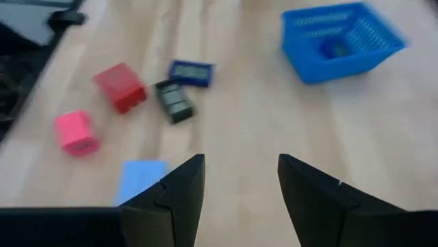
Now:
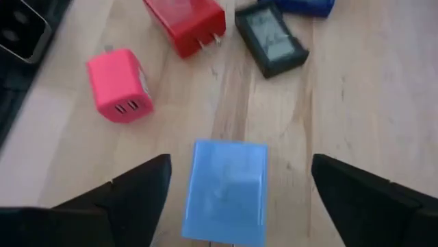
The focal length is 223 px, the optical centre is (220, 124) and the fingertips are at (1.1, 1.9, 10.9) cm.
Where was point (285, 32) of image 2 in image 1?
[182, 97]
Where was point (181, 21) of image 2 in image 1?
[117, 93]
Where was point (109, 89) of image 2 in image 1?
[70, 135]
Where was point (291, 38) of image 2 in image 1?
[185, 100]
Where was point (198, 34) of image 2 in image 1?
[128, 100]
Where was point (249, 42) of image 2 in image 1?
[162, 103]
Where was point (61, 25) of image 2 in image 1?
[31, 95]
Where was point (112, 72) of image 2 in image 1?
[72, 125]
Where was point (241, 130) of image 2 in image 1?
[156, 155]
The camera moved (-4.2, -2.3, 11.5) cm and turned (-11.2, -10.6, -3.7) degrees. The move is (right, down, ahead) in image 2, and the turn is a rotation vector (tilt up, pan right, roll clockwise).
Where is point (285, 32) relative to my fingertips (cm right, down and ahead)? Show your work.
In image 1: (182, 97)
Lens distortion: small
Corrected for the turn = (182, 97) rotated by (11.2, 10.6, 3.7) degrees = (226, 51)
Disparity in x = 226 − 285 = -59 px
Pixels from centre = 226 − 220 = 6 px
Depth = (focal length × move right − pixels from centre × move ahead) / disparity = (223 × (-4.2) − 6 × 11.5) / (-59) = (-936.6 − 69) / (-59) = -1005.6 / (-59) = 17.0 cm
Right of the camera = (x − centre x) × depth / focal length = (285 − 220) × 17.0 / 223 = 5.0 cm
Down from the camera = (y − centre y) × depth / focal length = (32 − 124) × 17.0 / 223 = -7.0 cm
From the fingertips = (right, down, depth) − fingertips = (5.0, -7.0, 17.0) − (1.1, 1.9, 10.9) = (3.9, -8.9, 6.1) cm
Between the fingers? no
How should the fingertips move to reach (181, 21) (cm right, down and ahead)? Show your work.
In image 1: (117, 93)
Lens distortion: small
Corrected for the turn = (117, 93) rotated by (11.2, 10.6, 3.7) degrees = (164, 45)
Disparity in y = 45 − 21 = 24 px
Pixels from centre = 45 − 124 = -79 px
Depth = (focal length × move down − pixels from centre × move ahead) / disparity = (223 × (-2.3) − (-79) × 11.5) / 24 = (-512.9 − (-908.5)) / 24 = 395.6 / 24 = 16.5 cm
Right of the camera = (x − centre x) × depth / focal length = (181 − 220) × 16.5 / 223 = -2.9 cm
Down from the camera = (y − centre y) × depth / focal length = (21 − 124) × 16.5 / 223 = -7.6 cm
From the fingertips = (right, down, depth) − fingertips = (-2.9, -7.6, 16.5) − (1.1, 1.9, 10.9) = (-4.0, -9.5, 5.6) cm
Between the fingers? no
